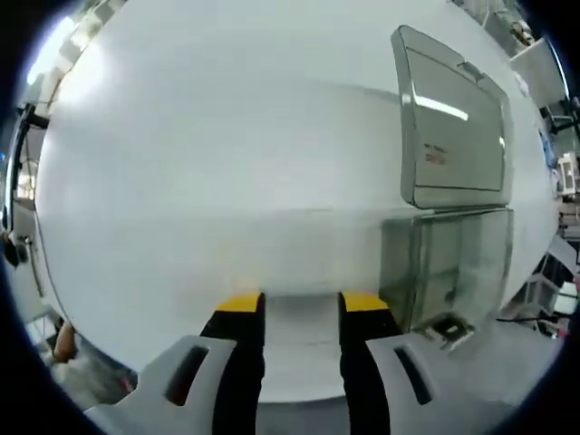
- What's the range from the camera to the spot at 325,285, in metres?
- 0.136 m.
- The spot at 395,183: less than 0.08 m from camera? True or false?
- False.
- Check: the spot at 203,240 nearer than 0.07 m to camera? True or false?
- False.
